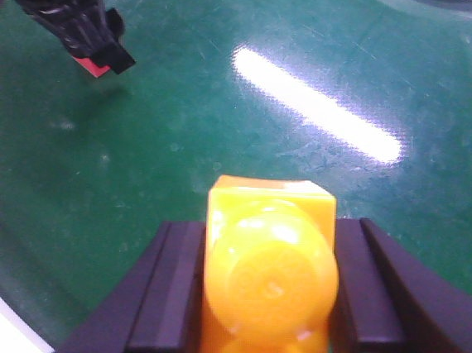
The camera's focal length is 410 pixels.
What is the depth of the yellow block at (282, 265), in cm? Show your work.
Physical size ≈ 2.8 cm
Opposite edges: (204, 263), (337, 268)
Apparent size = sqrt((337 - 204)^2 + (268 - 263)^2) = 133 px
Distance from the camera = focal length * physical size / apparent size = 410 * 2.8 / 133 = 8.6 cm
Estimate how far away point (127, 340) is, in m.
0.07
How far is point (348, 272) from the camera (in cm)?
8.8
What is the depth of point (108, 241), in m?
0.32
